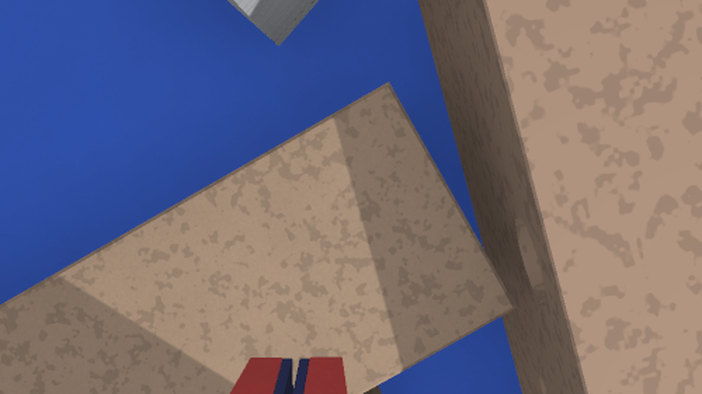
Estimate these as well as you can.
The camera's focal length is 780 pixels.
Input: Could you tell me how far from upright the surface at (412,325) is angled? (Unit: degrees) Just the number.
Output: 90
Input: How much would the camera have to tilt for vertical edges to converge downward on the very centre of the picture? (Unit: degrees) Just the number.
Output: 5
